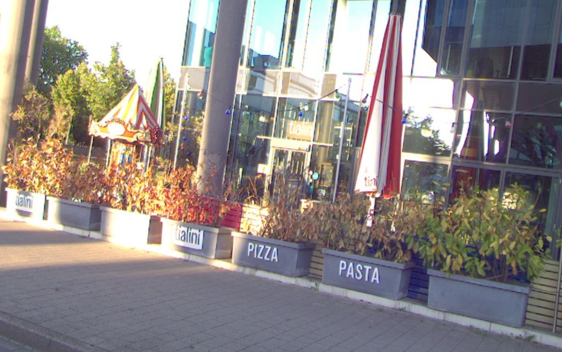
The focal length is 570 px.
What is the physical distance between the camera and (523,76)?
14.1 m

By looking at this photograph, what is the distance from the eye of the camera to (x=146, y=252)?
26.9 ft

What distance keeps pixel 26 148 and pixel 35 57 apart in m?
2.79

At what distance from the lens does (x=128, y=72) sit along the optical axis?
1234 inches

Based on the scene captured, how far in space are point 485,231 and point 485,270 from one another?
1.47 feet

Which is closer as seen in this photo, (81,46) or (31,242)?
(31,242)

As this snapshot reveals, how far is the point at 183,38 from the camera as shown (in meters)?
19.2

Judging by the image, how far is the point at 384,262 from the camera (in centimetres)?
656

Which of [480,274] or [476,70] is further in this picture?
[476,70]

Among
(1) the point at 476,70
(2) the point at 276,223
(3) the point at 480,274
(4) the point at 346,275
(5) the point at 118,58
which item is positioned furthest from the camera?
(5) the point at 118,58

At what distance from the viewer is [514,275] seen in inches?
244

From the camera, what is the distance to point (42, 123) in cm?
1190

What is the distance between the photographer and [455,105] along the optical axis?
48.8ft

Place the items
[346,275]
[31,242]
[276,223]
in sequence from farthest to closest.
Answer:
[31,242]
[276,223]
[346,275]

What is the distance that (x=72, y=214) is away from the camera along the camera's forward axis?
9.00 meters

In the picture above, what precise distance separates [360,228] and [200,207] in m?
2.35

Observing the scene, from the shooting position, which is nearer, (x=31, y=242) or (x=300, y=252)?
(x=300, y=252)

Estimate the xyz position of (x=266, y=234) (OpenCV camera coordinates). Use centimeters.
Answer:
(-20, 76, 776)

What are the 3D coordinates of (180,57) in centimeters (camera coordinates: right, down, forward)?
(-346, -391, 1931)

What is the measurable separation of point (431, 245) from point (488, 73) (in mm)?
9662

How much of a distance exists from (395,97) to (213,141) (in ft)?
12.5

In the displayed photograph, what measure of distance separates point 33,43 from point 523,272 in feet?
38.9

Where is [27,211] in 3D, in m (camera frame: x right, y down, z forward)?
(-4.36, 0.58, 9.64)
